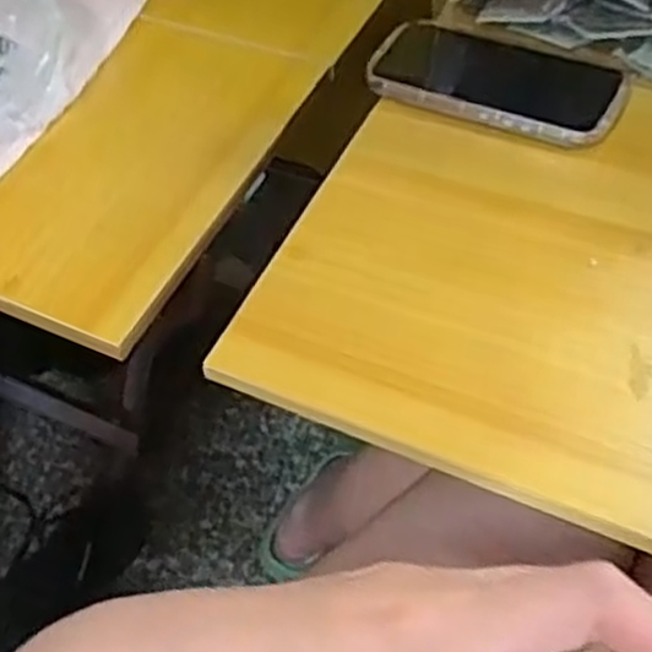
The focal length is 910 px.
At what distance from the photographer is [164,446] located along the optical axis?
1.051 metres

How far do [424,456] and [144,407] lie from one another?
60.3 cm

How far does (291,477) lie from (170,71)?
527 millimetres

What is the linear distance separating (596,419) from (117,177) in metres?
0.361

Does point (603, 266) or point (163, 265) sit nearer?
point (603, 266)

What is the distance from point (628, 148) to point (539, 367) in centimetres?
17.0

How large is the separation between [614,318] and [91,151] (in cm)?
38.2

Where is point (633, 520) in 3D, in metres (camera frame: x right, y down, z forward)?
(0.142, 0.090, 0.437)

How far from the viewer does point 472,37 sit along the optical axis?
652 millimetres

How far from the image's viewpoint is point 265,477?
3.466 feet

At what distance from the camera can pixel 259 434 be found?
108.6 centimetres

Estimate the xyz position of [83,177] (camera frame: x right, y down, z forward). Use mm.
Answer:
(-172, -106, 632)

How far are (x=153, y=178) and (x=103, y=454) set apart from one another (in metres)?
0.500

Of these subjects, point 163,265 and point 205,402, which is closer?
point 163,265

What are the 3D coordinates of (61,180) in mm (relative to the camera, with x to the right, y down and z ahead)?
(-187, -103, 628)

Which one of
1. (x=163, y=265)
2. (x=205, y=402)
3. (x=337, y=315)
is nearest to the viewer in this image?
(x=337, y=315)

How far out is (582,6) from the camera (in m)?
0.622

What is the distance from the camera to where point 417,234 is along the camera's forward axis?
53.2 centimetres

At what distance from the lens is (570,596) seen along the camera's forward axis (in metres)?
0.209

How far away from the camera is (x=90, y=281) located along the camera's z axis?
0.557m

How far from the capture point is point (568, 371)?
473 mm

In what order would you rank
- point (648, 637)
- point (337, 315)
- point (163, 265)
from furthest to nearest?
1. point (163, 265)
2. point (337, 315)
3. point (648, 637)

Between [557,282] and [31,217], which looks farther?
[31,217]
